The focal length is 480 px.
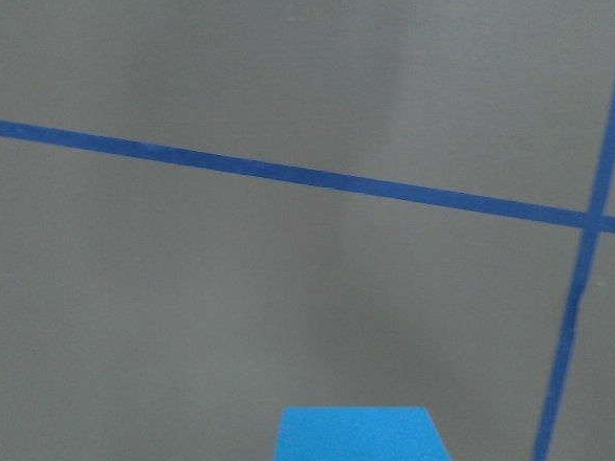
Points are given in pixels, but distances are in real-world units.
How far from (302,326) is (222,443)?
0.332 feet

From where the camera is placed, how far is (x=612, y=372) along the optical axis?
30.1 centimetres

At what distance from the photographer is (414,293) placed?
11.88 inches

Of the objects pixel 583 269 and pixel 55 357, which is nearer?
pixel 583 269

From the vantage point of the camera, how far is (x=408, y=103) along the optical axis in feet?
0.918

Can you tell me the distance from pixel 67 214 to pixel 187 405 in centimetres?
14.7

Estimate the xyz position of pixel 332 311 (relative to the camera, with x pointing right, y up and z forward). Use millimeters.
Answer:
(16, -51, 306)

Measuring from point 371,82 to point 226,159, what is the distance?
0.318ft

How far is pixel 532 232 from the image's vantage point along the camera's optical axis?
0.954 ft

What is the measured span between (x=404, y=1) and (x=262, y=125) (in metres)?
0.106

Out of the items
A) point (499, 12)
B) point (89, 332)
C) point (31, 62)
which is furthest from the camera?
point (89, 332)

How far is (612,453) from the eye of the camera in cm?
31.2

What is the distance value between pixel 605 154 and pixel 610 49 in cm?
5.8

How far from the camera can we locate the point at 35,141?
0.299 metres

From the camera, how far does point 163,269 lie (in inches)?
12.14

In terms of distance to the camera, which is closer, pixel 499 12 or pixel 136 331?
pixel 499 12

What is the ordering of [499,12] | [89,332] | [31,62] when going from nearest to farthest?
[499,12]
[31,62]
[89,332]

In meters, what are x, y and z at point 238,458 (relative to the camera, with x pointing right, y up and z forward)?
(-0.047, -0.155, 0.330)

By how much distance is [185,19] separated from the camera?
279mm

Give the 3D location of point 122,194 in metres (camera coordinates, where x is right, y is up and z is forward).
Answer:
(-0.115, 0.022, 0.301)

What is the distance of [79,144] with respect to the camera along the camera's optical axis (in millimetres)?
297

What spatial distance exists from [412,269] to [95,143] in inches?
8.22

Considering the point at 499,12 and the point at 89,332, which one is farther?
the point at 89,332
